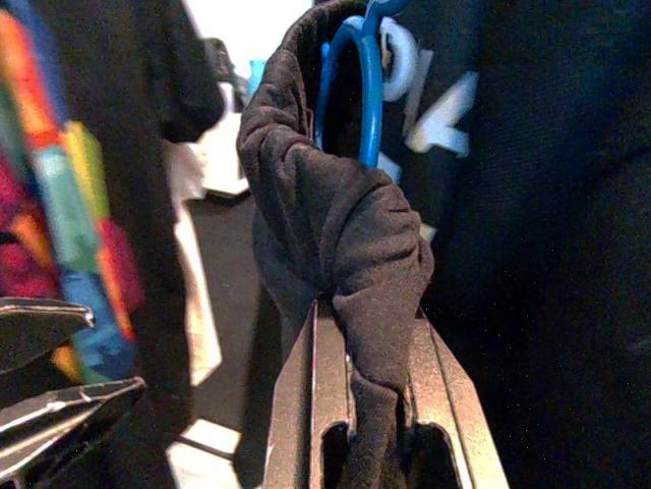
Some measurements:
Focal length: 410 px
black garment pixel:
(335, 235)
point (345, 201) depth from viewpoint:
9cm
